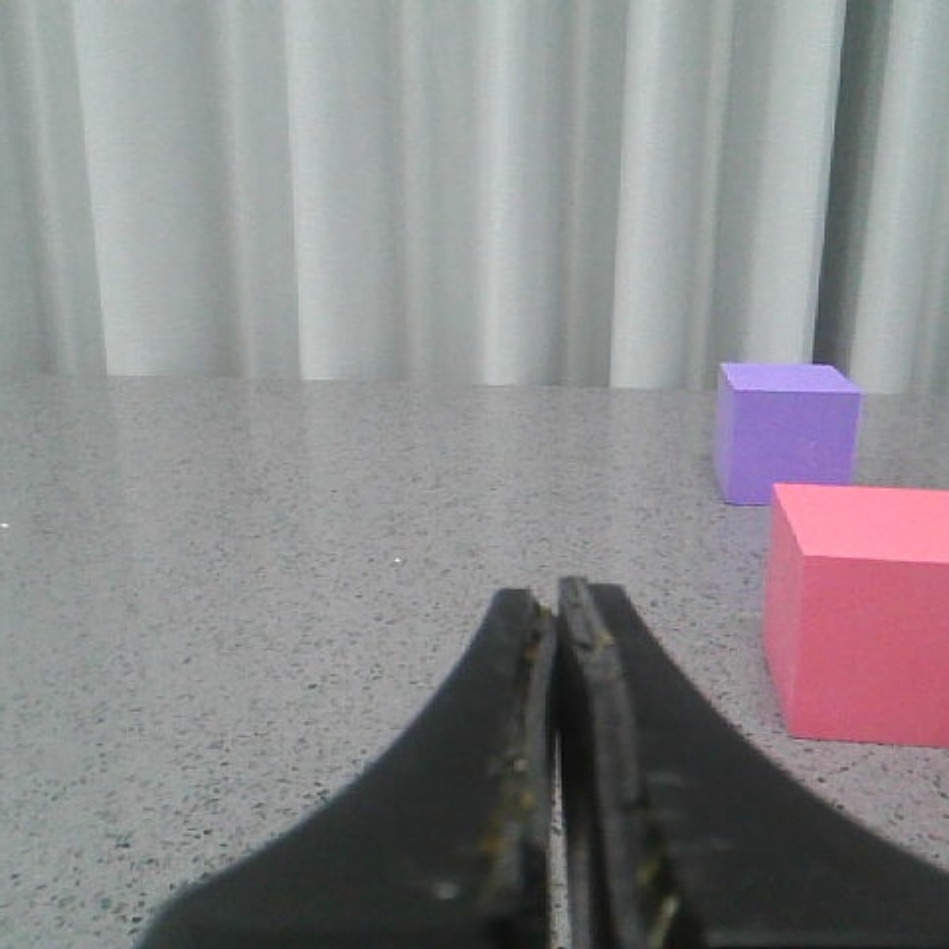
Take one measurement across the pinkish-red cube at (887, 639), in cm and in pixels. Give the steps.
Physical span ≈ 8.2 cm
Edges: (881, 742), (897, 490)
Span in the image = √((897 - 881)² + (742 - 490)²) = 253 px
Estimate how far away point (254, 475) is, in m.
0.514
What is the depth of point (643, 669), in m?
0.095
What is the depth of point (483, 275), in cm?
70.7
